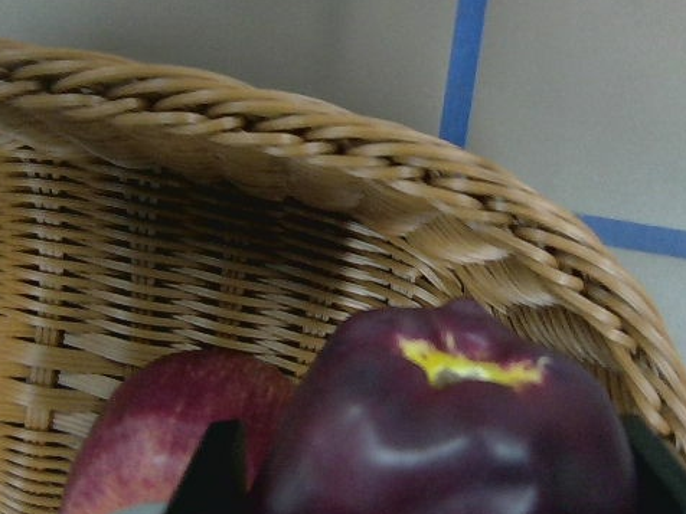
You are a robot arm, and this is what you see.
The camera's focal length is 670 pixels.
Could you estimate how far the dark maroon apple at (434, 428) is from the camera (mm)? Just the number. 124
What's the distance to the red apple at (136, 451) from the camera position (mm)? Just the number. 187
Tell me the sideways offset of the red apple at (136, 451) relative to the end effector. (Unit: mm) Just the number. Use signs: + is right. -78
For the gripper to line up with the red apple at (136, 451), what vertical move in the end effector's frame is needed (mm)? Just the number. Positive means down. 16
